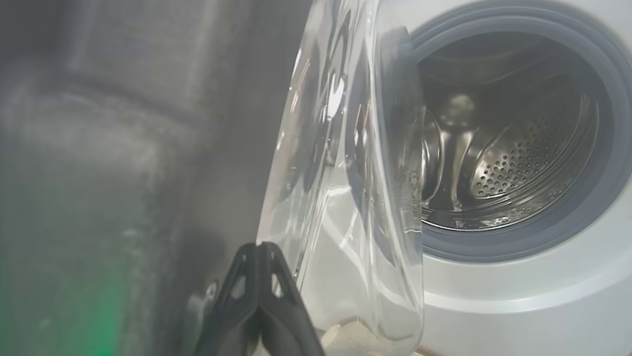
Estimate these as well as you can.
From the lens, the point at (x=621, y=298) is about 0.464 metres away.
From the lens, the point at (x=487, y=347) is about 0.541 metres away.
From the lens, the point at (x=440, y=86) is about 0.467 metres away.
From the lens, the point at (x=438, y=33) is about 0.425 metres away.
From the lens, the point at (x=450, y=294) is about 0.543 metres away.
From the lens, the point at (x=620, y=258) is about 0.460 metres away.
